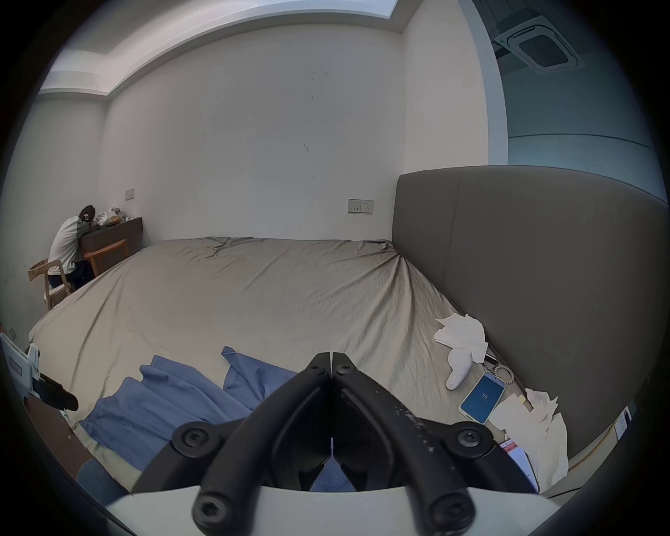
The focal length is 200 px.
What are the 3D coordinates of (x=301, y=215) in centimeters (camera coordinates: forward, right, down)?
(134.9, -23.6, -37.2)

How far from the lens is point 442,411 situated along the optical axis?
28.7 cm

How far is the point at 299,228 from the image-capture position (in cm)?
138.2

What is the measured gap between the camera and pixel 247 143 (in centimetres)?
113.1

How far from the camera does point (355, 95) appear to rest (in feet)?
3.362

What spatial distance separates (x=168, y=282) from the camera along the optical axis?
691 millimetres

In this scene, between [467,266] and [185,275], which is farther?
[185,275]

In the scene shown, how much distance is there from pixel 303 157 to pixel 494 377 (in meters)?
1.464

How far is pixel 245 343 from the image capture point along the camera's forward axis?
1.478ft

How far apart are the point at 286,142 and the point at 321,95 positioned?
0.425 metres

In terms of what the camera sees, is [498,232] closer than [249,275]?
Yes

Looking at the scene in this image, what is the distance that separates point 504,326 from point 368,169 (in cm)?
121.2

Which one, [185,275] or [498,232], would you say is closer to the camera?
[498,232]

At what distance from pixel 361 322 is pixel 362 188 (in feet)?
3.343

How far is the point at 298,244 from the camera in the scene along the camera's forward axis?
50.77 inches

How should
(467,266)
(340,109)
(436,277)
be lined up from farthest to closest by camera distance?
(340,109) > (436,277) > (467,266)

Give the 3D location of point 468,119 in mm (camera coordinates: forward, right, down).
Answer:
(514, 525, -587)

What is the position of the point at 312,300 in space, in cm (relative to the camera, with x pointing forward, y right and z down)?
(66.1, -7.6, 11.0)

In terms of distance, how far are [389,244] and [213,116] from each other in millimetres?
1670

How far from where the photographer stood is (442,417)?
274 millimetres

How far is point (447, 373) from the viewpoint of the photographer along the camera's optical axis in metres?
0.375

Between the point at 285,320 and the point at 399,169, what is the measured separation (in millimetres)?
1241

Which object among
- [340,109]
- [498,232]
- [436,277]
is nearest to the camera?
[498,232]
